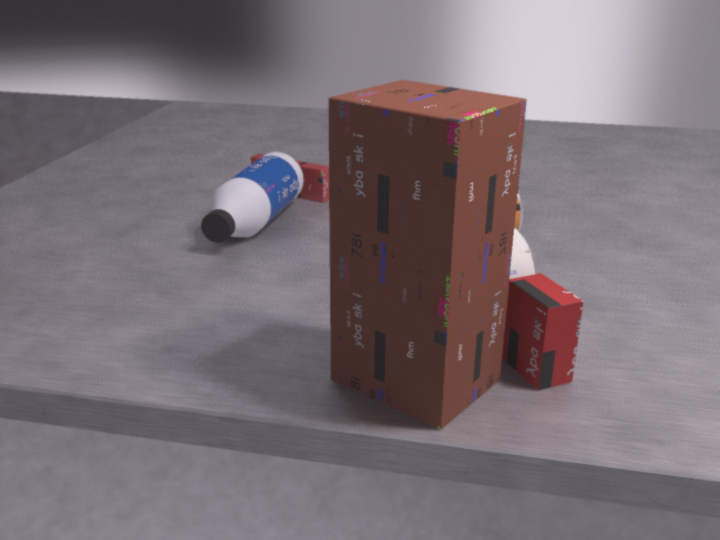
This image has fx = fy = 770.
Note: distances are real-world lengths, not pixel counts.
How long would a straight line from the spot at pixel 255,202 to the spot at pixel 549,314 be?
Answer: Around 35 centimeters.
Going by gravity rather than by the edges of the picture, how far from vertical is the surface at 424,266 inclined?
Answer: Around 0°.
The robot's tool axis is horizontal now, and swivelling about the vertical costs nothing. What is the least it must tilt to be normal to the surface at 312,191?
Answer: Around 0°.
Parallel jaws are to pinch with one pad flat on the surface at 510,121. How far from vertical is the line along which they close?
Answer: Around 90°.
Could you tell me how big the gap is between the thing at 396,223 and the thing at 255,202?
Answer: Around 22 centimeters.
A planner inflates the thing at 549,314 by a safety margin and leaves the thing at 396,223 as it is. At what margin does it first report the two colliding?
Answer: Around 2 centimeters.
